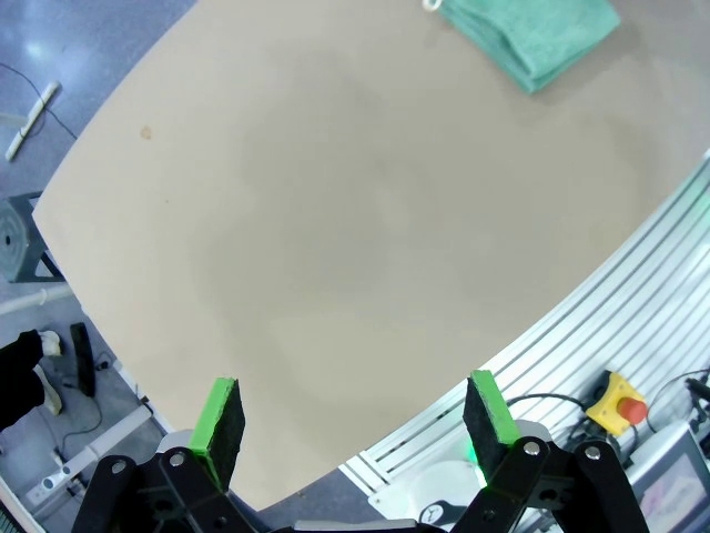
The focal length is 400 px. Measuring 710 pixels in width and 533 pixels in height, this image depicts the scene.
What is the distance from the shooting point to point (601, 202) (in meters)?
0.405

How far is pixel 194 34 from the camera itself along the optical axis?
438 mm

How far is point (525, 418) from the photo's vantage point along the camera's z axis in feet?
1.926

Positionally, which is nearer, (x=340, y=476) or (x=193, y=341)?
(x=193, y=341)

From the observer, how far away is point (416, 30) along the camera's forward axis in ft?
1.333

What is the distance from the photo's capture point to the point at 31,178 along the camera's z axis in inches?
58.46

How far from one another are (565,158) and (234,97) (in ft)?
1.303

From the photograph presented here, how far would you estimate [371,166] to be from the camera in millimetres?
435

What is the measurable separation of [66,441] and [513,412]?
2262 millimetres

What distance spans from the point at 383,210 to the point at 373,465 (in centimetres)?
44.1

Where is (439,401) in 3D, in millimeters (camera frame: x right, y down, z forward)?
(136, 199, 607)

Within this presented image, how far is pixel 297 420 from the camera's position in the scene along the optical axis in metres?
0.487

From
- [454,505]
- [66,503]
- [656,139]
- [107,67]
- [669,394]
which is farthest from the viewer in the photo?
[66,503]

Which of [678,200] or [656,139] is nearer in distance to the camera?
[656,139]

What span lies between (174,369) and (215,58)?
16.24 inches

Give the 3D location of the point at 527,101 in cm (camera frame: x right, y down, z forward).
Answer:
(19.8, -19.8, 40.2)

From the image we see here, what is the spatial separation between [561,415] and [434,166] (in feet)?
1.520

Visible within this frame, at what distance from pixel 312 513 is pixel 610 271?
149.9 centimetres

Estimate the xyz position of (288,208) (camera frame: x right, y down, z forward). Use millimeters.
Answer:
(-74, -76, 453)

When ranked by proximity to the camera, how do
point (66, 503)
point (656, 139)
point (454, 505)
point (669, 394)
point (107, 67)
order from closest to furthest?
1. point (656, 139)
2. point (454, 505)
3. point (669, 394)
4. point (107, 67)
5. point (66, 503)

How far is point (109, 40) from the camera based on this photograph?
4.418 ft

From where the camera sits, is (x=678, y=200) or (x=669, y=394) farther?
(x=669, y=394)

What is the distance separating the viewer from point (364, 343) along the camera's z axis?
0.463 metres
